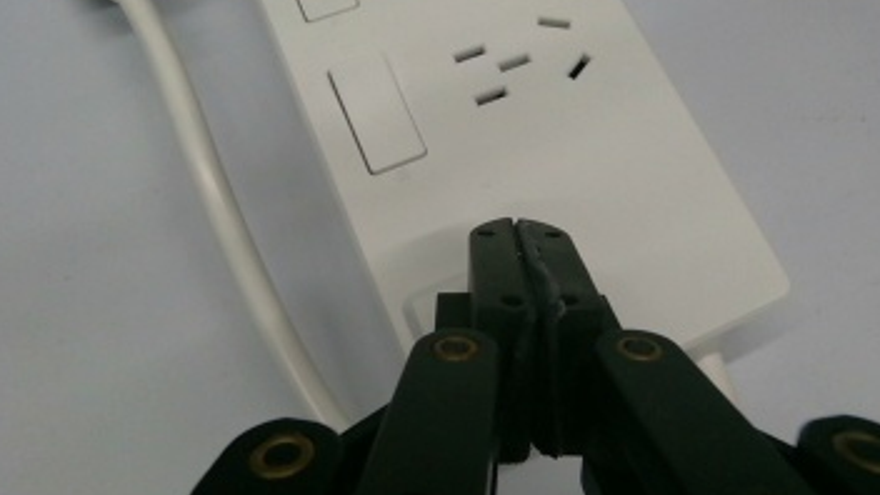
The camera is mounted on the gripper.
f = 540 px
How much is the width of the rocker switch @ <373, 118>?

14mm wide.

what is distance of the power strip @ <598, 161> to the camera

I'd estimate 126mm.

